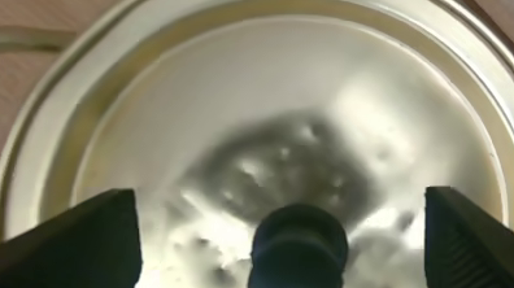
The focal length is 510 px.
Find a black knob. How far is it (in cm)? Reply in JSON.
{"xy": [297, 265], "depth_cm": 11.3}
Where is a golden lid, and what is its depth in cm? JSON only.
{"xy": [301, 84], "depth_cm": 14.9}
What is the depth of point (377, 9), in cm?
14.8
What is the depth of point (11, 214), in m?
0.14
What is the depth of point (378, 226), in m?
0.15
